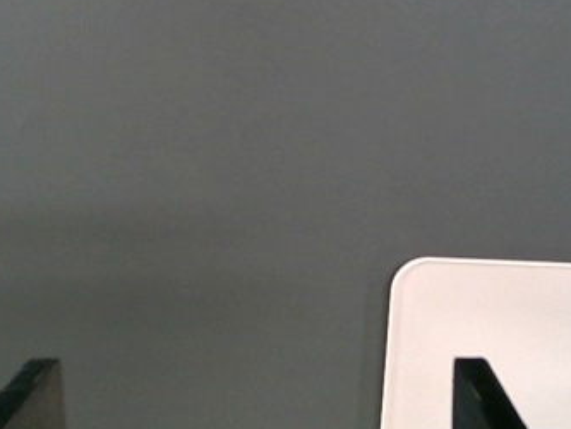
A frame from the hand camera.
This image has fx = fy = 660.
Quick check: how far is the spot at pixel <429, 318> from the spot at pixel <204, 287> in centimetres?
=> I get 21.2 cm.
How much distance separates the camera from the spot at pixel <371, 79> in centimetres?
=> Roughly 56.8 cm.
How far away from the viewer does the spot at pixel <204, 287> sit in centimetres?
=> It's roughly 62.4 cm from the lens.
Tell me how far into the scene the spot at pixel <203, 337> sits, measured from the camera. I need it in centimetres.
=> 63.8 cm or so.
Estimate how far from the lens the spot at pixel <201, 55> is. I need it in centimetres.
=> Maybe 56.4 cm.
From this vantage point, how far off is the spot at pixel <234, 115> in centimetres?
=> I'd estimate 57.8 cm.
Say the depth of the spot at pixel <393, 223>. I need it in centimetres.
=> That's 60.6 cm.
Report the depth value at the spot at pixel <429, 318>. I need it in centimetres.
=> Roughly 63.1 cm.
